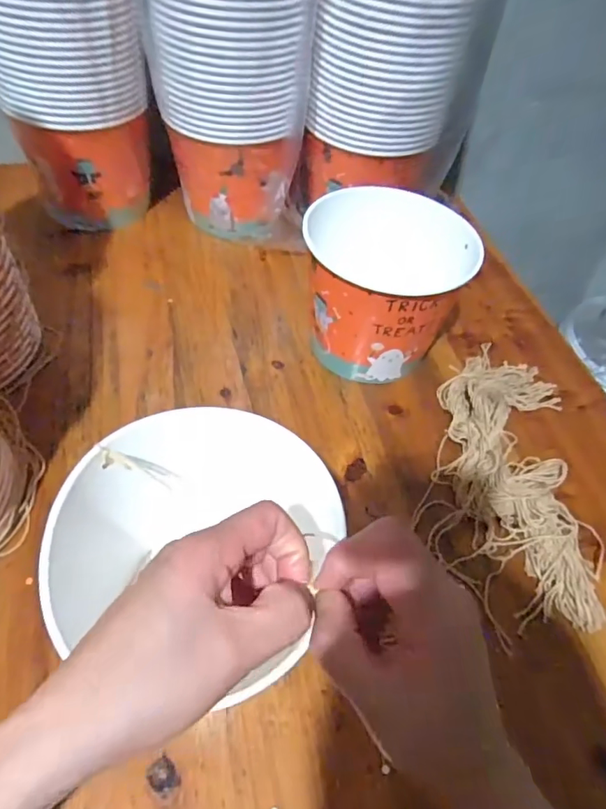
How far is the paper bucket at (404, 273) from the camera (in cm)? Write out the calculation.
Edges: (387, 187), (387, 382)
Actual span ≈ 19.8 cm
Apparent span = 382 - 187 = 195 px
Focal length ≈ 500 px
Depth = focal length × actual span / apparent span = 500 × 19.8 / 195 = 50.8 cm
